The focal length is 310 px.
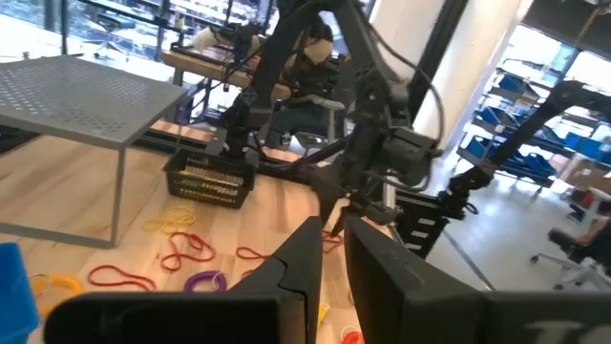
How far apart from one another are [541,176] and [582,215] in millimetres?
2465

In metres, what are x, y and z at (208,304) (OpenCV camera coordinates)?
(-0.011, 0.014, 0.034)

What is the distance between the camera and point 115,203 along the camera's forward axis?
0.377 m

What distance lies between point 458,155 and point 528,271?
2243 mm

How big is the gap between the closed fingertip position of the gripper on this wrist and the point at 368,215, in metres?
0.381

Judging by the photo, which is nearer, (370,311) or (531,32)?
(370,311)

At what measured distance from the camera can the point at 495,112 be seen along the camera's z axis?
13.420 ft

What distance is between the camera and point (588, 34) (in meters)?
3.994

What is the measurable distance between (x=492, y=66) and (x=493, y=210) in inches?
71.11

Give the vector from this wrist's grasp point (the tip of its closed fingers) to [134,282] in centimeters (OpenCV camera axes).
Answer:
(-21.7, 10.9, 25.6)

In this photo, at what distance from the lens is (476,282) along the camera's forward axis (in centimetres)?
215.4

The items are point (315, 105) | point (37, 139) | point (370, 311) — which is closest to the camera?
point (370, 311)

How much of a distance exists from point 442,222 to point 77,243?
79.9 cm

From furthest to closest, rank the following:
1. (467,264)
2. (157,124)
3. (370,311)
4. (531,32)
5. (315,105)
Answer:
(531,32)
(467,264)
(315,105)
(157,124)
(370,311)

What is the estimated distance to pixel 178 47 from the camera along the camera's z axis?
6.236ft

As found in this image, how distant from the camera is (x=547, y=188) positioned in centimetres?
479.4

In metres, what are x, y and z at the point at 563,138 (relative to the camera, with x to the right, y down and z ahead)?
(3.769, -0.541, 4.495)

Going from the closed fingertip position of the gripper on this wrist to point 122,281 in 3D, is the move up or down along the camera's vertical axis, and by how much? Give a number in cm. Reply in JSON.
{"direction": "down", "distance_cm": 10.7}

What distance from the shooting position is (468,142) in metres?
4.342

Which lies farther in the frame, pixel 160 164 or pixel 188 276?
pixel 160 164

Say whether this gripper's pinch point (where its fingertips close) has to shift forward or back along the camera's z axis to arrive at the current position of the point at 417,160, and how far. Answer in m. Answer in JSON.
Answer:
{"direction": "forward", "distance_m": 0.325}

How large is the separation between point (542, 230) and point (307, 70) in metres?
3.315

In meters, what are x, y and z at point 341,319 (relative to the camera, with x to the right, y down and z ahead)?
(0.045, 0.194, 0.413)

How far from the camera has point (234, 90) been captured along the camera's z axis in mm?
1824

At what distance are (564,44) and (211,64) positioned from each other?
15.124 feet

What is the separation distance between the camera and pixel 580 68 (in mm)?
4123

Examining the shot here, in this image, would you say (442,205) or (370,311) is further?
(442,205)
